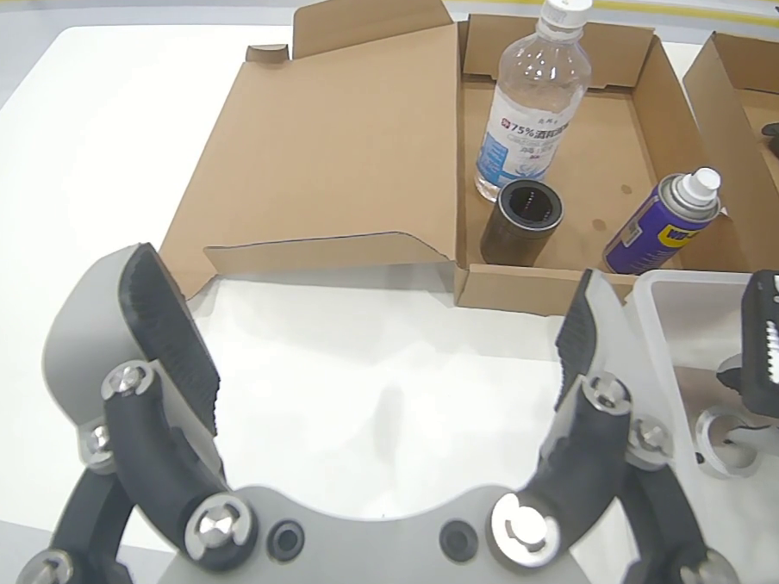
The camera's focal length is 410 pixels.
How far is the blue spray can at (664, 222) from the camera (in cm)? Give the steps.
True size ≈ 4.3 cm
Opposite edges: (645, 200), (684, 245)
Size in pixels = √((684 - 645)² + (245 - 200)²) = 60 px
Depth = focal length × true size / size in pixels = 410 × 4.3 / 60 = 29.4 cm
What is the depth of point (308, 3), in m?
2.123
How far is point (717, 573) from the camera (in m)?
0.060
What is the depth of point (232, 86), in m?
0.501
